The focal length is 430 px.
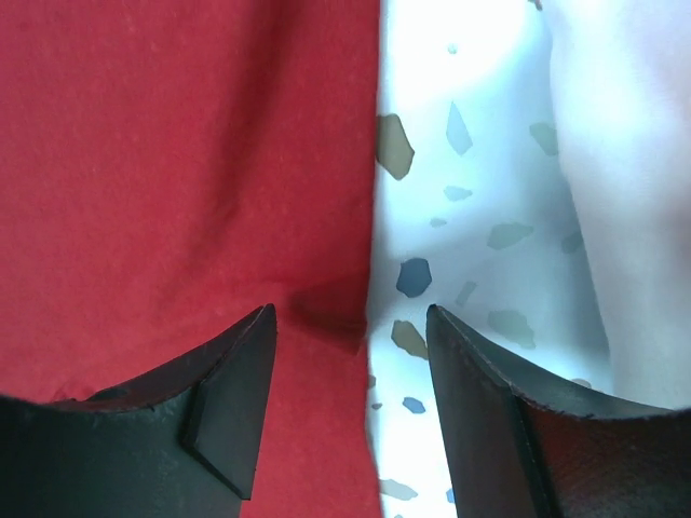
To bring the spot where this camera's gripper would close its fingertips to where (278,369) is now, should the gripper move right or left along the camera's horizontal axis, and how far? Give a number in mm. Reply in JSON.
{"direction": "left", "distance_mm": 32}

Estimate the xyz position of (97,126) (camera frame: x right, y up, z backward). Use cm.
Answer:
(-10.0, 5.4, -16.4)

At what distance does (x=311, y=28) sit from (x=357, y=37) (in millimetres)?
15

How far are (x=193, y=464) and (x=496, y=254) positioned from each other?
10.5 cm

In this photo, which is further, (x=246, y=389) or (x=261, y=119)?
(x=261, y=119)

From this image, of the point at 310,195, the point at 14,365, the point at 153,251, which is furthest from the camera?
the point at 14,365

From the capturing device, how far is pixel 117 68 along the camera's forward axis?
0.496ft

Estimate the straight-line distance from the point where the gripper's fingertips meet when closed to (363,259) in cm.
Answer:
2.1

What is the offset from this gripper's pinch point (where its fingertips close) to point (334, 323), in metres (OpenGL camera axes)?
(-0.006, -0.004, -0.016)

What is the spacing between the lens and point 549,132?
119mm

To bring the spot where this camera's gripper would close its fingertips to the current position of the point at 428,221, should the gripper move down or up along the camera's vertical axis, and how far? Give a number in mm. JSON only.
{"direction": "up", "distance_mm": 32}

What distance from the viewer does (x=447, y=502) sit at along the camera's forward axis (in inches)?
7.37

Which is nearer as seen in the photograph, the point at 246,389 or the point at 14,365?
the point at 246,389

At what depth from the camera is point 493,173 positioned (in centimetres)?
12.8

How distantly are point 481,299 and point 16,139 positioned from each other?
201 mm

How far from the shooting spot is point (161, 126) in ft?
0.509

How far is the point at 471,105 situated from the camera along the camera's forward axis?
12.2 centimetres

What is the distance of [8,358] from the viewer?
0.795ft

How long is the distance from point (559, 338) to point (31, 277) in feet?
0.792

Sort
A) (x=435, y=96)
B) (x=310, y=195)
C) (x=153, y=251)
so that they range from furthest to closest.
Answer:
(x=153, y=251) > (x=310, y=195) > (x=435, y=96)

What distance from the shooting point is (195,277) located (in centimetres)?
17.8

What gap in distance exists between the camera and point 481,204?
133 mm

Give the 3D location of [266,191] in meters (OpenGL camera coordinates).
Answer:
(-0.032, 0.027, -0.153)

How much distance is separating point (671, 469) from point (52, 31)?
0.683 feet

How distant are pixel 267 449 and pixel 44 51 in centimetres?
19.3

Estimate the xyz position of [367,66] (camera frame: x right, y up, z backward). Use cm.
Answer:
(0.4, 6.0, -12.6)
